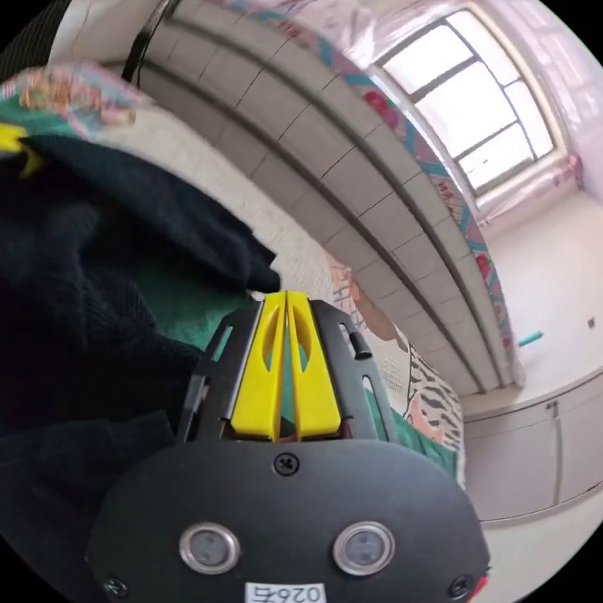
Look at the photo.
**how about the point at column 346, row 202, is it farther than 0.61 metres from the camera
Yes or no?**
yes

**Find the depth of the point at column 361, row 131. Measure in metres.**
Roughly 0.651 metres from the viewpoint.

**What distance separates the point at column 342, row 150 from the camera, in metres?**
About 0.727 metres from the camera.

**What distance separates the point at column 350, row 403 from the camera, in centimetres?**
About 6.6 centimetres.

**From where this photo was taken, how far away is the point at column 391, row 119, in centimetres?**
Close to 58.5 centimetres.

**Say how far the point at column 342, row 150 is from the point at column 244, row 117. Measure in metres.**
I'd say 0.416 metres.

